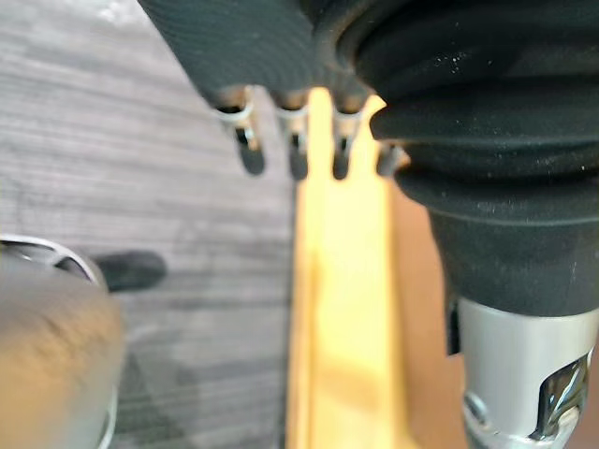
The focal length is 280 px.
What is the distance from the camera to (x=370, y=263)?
47.0 cm

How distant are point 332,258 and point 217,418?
1.206ft

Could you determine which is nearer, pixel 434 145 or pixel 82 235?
pixel 434 145

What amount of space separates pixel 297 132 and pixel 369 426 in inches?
17.28

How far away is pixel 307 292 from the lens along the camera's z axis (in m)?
0.426

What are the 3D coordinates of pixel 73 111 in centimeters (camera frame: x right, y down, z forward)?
(-40.8, -21.2, 49.5)

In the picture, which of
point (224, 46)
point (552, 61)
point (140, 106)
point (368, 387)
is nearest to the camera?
point (552, 61)

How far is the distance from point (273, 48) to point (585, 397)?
0.122 meters

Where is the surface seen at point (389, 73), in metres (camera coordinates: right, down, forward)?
(0.019, -0.037, 0.066)

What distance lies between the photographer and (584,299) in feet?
0.198

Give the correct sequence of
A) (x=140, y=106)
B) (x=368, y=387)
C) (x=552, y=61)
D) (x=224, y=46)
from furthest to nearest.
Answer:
(x=140, y=106), (x=368, y=387), (x=224, y=46), (x=552, y=61)

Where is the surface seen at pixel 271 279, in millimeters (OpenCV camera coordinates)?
(-75, 97, 599)

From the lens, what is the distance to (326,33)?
2.68 inches

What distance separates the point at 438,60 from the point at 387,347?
18.16 inches

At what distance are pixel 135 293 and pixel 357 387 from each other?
0.399 metres

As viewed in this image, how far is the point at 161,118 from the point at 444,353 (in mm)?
633

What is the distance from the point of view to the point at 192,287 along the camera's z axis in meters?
0.532

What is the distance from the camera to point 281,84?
0.097 meters

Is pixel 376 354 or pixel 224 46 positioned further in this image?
pixel 376 354

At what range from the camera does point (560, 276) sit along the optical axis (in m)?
0.060

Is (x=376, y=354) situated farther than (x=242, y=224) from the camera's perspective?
No

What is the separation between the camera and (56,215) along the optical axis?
464 millimetres

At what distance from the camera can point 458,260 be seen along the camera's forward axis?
7.4 centimetres
